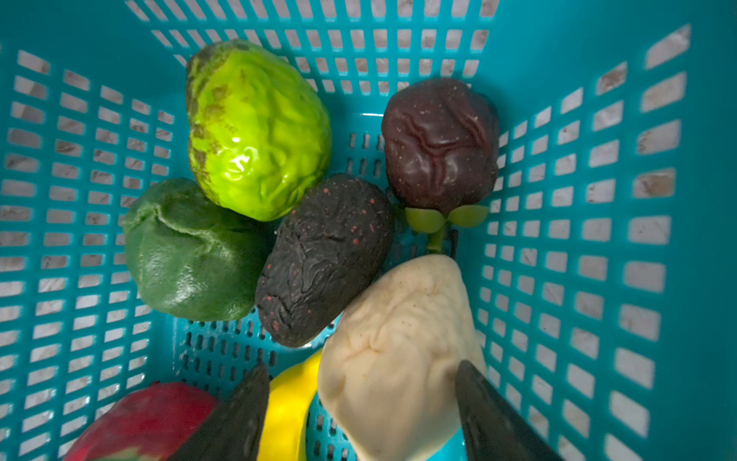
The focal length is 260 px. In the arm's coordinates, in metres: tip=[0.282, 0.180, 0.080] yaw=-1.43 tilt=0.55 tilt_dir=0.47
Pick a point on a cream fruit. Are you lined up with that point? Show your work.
Cream fruit: pixel (398, 339)
Spot straight below the gripper: (362, 368)
Gap right in the image ≈ 0.014 m
Gap up in the image ≈ 0.010 m
Image right, in the arm's axes = (cos(yaw), sin(yaw)) = (cos(-1.43), sin(-1.43)) = (0.140, -0.990)
Image up, in the arm's axes = (-sin(yaw), cos(yaw)) = (0.990, 0.140)
Move = gap right * image right + gap up * image up = 0.014 * (0.140, -0.990) + 0.010 * (0.990, 0.140) = (0.012, -0.012) m
Goal = tip + move = (0.282, 0.180) + (0.012, -0.012) = (0.294, 0.168) m
Length of the move = sqrt(0.012^2 + (-0.012)^2) = 0.017 m
Lined up (within 0.02 m)? 0.017 < 0.02, so yes
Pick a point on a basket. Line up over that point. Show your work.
Basket: pixel (598, 200)
Spot straight below the gripper: (362, 368)
Gap right in the image ≈ 0.074 m
Gap up in the image ≈ 0.057 m
Image right, in the arm's axes = (cos(yaw), sin(yaw)) = (cos(-1.43), sin(-1.43)) = (0.140, -0.990)
Image up, in the arm's axes = (-sin(yaw), cos(yaw)) = (0.990, 0.140)
Move = gap right * image right + gap up * image up = 0.074 * (0.140, -0.990) + 0.057 * (0.990, 0.140) = (0.067, -0.065) m
Goal = tip + move = (0.282, 0.180) + (0.067, -0.065) = (0.349, 0.115) m
Length of the move = sqrt(0.067^2 + (-0.065)^2) = 0.093 m
Lined up before the move (within 0.02 m)? 0.093 >= 0.02, so no
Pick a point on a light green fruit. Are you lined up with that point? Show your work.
Light green fruit: pixel (255, 131)
Spot straight below the gripper: (362, 368)
Gap right in the image ≈ -0.046 m
Gap up in the image ≈ 0.090 m
Image right, in the arm's axes = (cos(yaw), sin(yaw)) = (cos(-1.43), sin(-1.43)) = (0.140, -0.990)
Image up, in the arm's axes = (-sin(yaw), cos(yaw)) = (0.990, 0.140)
Move = gap right * image right + gap up * image up = -0.046 * (0.140, -0.990) + 0.090 * (0.990, 0.140) = (0.083, 0.058) m
Goal = tip + move = (0.282, 0.180) + (0.083, 0.058) = (0.365, 0.238) m
Length of the move = sqrt(0.083^2 + 0.058^2) = 0.101 m
Lined up (within 0.02 m)? 0.101 >= 0.02, so no
